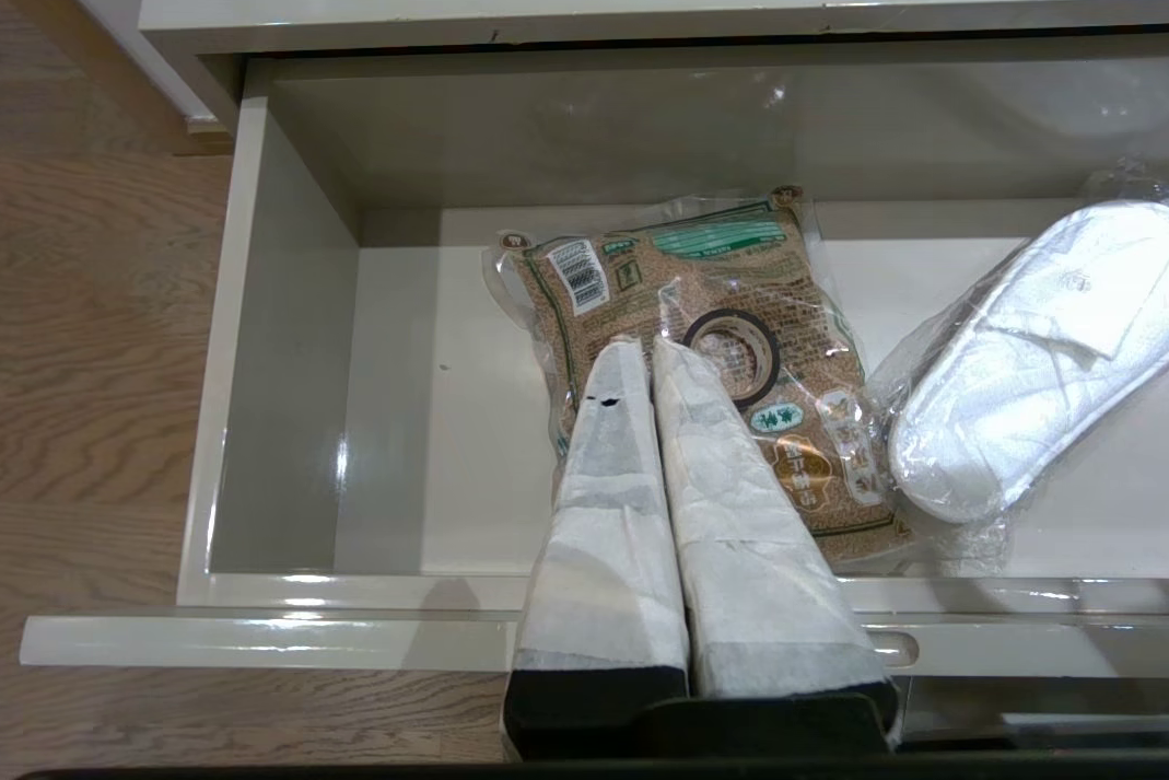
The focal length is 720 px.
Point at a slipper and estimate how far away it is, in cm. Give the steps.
Position in the image: (1095, 305)
Endpoints: (988, 288), (1102, 415)
Span in pixels = √((1102 - 988)² + (415 - 288)²) = 171 px
Real span ≈ 10.6 cm
Distance from the camera = focal length × real span / span in pixels = 720 × 10.6 / 171 = 44.6 cm
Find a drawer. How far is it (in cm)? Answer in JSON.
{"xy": [366, 526], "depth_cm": 48.8}
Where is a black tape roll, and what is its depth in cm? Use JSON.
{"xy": [731, 322], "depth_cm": 45.7}
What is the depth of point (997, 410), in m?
0.442
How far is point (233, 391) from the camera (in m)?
0.364
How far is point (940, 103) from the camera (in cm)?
40.3
